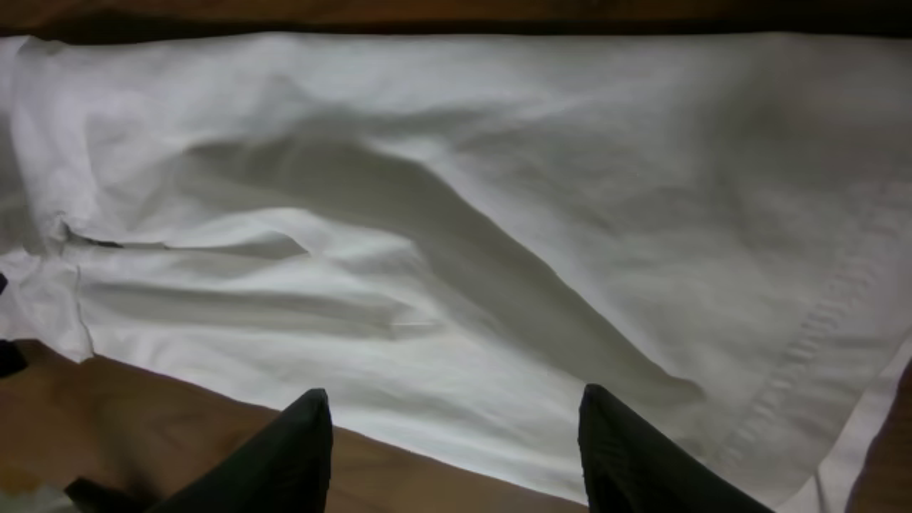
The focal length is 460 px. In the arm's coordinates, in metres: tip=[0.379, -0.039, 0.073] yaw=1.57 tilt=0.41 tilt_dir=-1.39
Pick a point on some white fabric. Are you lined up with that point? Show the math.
White fabric: pixel (448, 227)
Where the gripper would land: (546, 249)
Error right in the picture: about -0.038 m
Error up in the picture: about 0.001 m
Picture right, in the arm's axes = (cos(yaw), sin(yaw)) = (cos(1.57), sin(1.57)) = (0.001, 1.000)
Picture up, in the arm's axes = (-sin(yaw), cos(yaw)) = (-1.000, 0.001)
Move = error right * picture right + error up * picture up = -0.038 * (0.001, 1.000) + 0.001 * (-1.000, 0.001) = (-0.001, -0.038) m
New position = tip + move = (0.379, -0.039) + (-0.001, -0.038) = (0.378, -0.077) m
Length of the move = sqrt((-0.001)^2 + (-0.038)^2) = 0.038 m
Lined up (within 0.02 m)? 0.038 >= 0.02, so no
